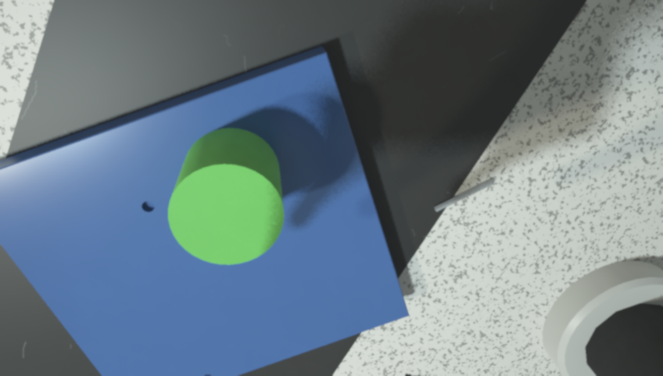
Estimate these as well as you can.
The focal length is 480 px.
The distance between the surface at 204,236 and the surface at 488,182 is 150 millimetres.
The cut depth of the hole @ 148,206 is 3 millimetres.
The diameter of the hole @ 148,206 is 6 millimetres.
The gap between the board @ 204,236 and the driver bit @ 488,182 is 31 millimetres.
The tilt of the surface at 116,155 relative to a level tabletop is 0°.
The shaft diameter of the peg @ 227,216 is 42 millimetres.
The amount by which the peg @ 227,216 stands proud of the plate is 41 millimetres.
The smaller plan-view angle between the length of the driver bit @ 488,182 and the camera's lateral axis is 26°.
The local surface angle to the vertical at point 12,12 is 90°.
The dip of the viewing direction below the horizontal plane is 64°.
